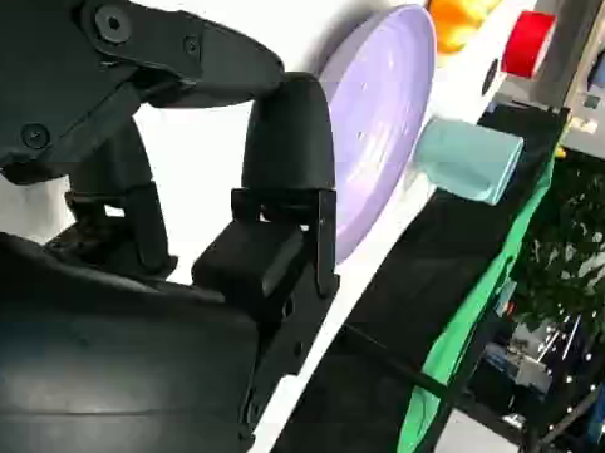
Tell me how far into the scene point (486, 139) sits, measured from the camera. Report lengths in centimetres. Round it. 53 centimetres from the camera.
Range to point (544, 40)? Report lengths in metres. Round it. About 0.73 metres.
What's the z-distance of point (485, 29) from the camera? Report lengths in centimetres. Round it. I'd say 60 centimetres.
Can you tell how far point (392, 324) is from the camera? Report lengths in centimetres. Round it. 97 centimetres from the camera.
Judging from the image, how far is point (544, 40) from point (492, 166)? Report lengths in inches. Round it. Somewhere around 13 inches.
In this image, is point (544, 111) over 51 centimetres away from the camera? Yes
